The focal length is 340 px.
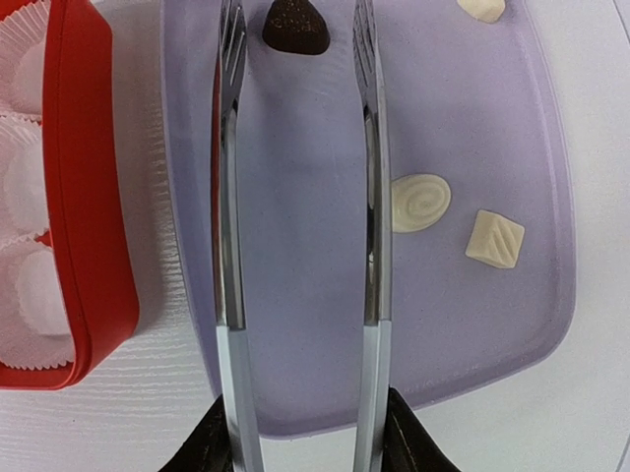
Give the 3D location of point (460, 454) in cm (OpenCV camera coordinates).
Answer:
(10.2, 14.7, 17.9)

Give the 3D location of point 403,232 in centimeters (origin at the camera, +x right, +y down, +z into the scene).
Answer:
(4.7, -0.2, 16.2)

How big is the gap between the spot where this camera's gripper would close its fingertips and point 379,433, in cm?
2.6

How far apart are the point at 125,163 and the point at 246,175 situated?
6.2 cm

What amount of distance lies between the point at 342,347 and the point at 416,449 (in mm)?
100

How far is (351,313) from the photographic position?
0.532 ft

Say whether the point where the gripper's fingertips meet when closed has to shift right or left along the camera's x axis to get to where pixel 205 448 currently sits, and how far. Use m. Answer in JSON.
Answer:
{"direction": "left", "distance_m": 0.023}

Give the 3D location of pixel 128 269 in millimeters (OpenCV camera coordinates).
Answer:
(-86, 16, 146)

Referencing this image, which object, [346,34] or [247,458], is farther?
[346,34]

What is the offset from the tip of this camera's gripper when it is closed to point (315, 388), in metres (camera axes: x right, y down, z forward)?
(0.005, 0.026, 0.069)

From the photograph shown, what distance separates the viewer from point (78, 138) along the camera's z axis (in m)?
0.108

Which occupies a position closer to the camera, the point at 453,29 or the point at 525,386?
the point at 453,29

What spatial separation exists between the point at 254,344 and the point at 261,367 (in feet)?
0.041

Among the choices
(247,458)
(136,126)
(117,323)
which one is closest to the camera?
(247,458)

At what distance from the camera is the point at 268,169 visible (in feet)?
0.504

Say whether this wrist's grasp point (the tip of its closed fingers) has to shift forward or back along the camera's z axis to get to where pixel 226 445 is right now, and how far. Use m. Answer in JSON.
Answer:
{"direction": "back", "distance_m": 0.019}

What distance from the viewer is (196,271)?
0.147m

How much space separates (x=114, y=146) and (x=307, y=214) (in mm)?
102

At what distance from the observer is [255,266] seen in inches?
6.12

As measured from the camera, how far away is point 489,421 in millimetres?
180

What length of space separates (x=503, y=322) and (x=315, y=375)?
0.374 feet

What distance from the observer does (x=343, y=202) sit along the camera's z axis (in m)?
0.158

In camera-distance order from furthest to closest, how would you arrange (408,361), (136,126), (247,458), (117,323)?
(408,361) > (136,126) > (117,323) > (247,458)

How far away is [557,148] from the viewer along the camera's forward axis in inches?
6.68

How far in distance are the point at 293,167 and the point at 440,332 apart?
0.379 feet

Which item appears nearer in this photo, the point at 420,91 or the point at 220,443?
the point at 220,443

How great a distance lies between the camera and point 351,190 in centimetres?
15.9
